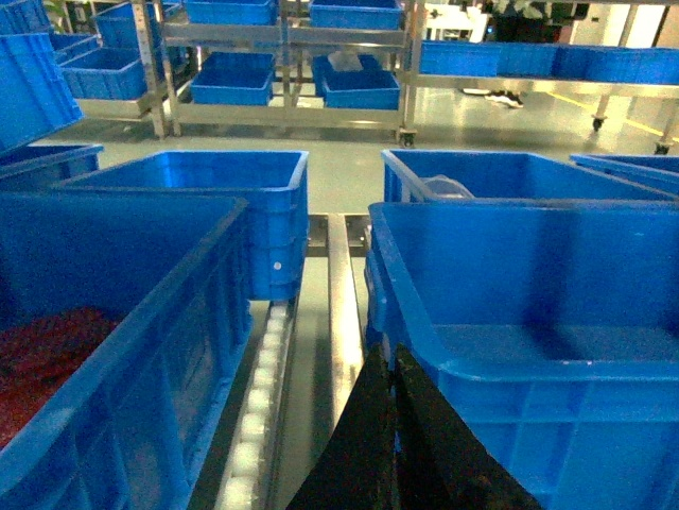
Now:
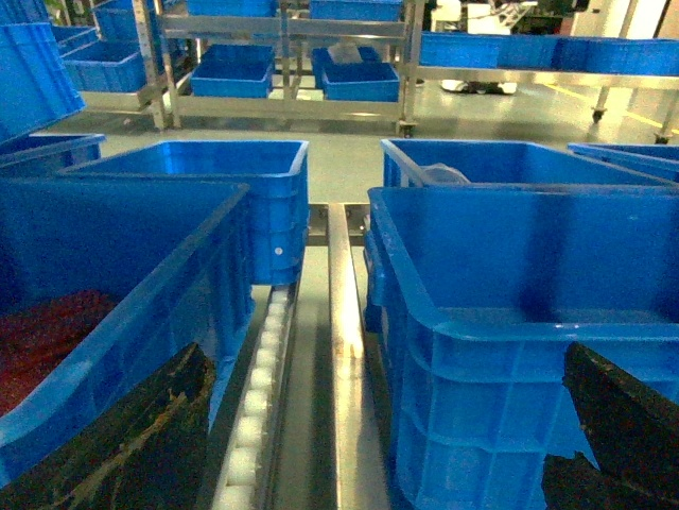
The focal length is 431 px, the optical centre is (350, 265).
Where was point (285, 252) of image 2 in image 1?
[284, 267]
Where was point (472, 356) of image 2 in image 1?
[480, 395]
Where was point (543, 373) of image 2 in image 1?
[555, 413]
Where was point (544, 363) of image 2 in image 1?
[556, 403]
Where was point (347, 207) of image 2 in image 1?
[347, 218]
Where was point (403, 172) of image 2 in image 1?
[404, 185]
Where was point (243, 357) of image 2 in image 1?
[240, 377]
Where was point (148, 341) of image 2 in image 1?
[138, 375]
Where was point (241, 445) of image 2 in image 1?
[237, 474]
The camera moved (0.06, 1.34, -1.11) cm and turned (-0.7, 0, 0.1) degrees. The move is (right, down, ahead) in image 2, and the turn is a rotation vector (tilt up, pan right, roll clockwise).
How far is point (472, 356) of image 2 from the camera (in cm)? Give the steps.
Same point in image 1: (480, 395)
Lens distortion: small
Corrected for the turn = (480, 395) rotated by (0.7, 0, -0.1) degrees = (480, 389)
Shift in y = 389 - 356 = 33 px
Pixels from centre = 389 - 265 = 124 px
Depth = (focal length × move down - pixels from centre × move ahead) / shift = (431 × 1.34 - 124 × (-1.11)) / 33 = (577.54 - (-137.64)) / 33 = 715.18 / 33 = 21.7 cm
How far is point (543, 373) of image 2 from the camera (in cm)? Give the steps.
Same point in image 1: (555, 413)
Lens distortion: small
Corrected for the turn = (555, 413) rotated by (0.7, 0, -0.1) degrees = (554, 407)
Shift in y = 407 - 373 = 34 px
Pixels from centre = 407 - 265 = 142 px
Depth = (focal length × move down - pixels from centre × move ahead) / shift = (431 × 1.34 - 142 × (-1.11)) / 34 = (577.54 - (-157.62)) / 34 = 735.16 / 34 = 21.6 cm
